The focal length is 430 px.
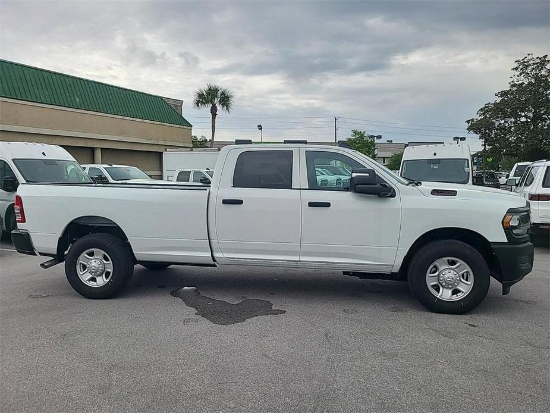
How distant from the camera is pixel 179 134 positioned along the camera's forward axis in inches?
1224

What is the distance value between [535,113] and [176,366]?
30208 millimetres

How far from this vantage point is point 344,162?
204 inches

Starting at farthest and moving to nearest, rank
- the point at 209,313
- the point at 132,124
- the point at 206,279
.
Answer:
the point at 132,124 > the point at 206,279 > the point at 209,313

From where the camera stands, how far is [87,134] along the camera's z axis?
2400 centimetres

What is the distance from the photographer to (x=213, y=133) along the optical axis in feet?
133

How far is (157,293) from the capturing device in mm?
5738

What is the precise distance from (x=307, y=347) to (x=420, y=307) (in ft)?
6.02

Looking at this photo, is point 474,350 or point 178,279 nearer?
point 474,350

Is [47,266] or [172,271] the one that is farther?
[172,271]

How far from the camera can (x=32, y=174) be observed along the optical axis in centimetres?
948

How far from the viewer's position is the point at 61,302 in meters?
5.39

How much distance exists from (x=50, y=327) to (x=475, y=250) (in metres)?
4.70

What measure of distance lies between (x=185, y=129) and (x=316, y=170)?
1101 inches

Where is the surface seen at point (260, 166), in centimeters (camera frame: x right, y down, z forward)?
(-18, -50, 530)

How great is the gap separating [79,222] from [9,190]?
15.4ft

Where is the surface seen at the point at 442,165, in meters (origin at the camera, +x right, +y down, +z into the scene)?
(4.58, -1.12, 11.66)

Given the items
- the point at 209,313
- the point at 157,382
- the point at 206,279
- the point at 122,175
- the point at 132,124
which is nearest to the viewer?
the point at 157,382

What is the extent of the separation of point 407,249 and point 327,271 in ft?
7.05

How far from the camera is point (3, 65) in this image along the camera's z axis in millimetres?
20391

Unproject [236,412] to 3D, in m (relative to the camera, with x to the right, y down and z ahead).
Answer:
(-0.26, 1.43, 2.96)

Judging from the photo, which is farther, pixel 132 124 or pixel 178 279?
pixel 132 124

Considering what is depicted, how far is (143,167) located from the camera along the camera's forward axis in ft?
93.8
